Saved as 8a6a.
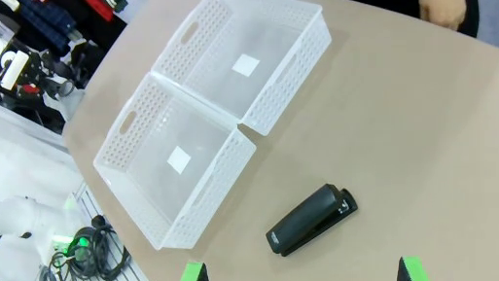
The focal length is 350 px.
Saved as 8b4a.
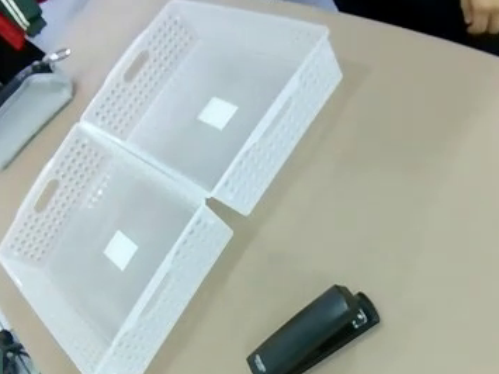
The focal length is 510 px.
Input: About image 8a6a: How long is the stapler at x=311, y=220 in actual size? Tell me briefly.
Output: Approximately 4.7 inches.
